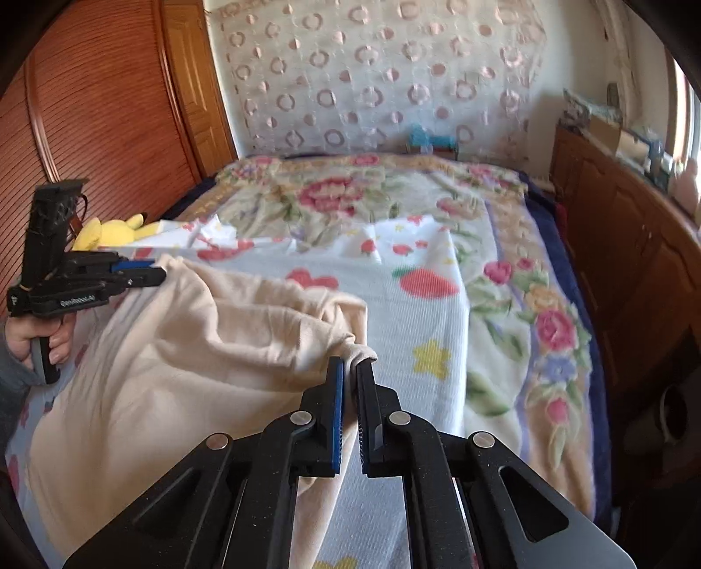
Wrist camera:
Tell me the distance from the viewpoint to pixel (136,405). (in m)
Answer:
I'd estimate 0.137m.
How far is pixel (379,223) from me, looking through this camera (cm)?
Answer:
71.4cm from the camera.
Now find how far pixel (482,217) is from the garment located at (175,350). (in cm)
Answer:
Roughly 85.4cm in a straight line.
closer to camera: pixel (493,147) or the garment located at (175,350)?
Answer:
It looks like the garment located at (175,350) is nearer.
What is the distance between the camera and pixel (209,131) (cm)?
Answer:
Approximately 158.9cm.
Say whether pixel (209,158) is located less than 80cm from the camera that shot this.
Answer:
no
